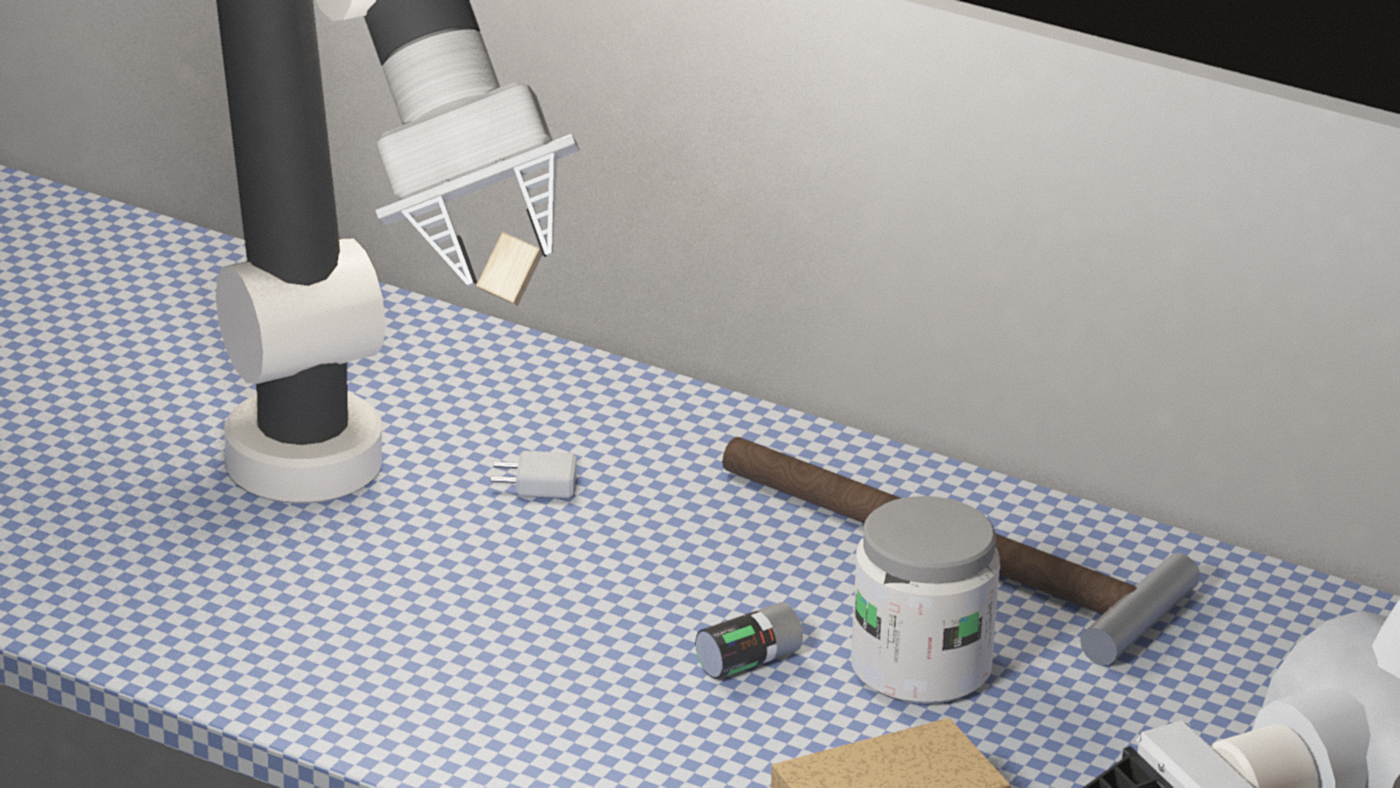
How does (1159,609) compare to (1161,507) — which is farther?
(1161,507)

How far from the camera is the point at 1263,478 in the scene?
3013 millimetres

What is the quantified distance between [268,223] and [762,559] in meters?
0.39

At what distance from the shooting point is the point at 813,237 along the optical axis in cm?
312.3

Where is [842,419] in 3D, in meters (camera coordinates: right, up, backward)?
(0.110, -0.020, -3.185)

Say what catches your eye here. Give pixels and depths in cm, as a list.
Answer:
- block (510, 269): 241.8 cm
- hammer (1016, 558): 270.4 cm

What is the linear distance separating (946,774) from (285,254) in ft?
1.93

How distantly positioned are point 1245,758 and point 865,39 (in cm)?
90.4

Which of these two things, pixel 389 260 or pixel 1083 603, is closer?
pixel 1083 603

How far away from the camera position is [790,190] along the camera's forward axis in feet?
10.22

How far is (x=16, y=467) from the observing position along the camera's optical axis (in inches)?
110.68

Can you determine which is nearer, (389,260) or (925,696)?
(925,696)

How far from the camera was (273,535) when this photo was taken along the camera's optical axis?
2.75 m

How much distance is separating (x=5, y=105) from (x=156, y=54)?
18.4 cm

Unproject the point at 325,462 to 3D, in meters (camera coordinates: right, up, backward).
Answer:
(-0.250, -0.046, -2.765)

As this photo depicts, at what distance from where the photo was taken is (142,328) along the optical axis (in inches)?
117.30

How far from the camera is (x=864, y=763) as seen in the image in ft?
8.06

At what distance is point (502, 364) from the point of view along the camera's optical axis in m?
2.95
